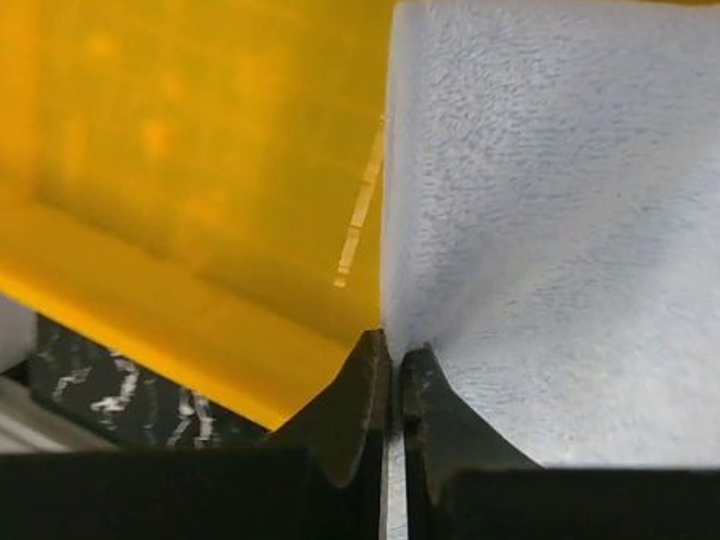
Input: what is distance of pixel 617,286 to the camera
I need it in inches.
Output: 6.1 in
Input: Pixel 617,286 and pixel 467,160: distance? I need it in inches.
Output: 2.0 in
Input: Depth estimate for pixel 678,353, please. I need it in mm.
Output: 159 mm
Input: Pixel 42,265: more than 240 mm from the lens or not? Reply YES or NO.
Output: YES
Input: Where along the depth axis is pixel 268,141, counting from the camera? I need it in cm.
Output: 28.3 cm
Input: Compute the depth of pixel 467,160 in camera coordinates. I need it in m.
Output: 0.142 m
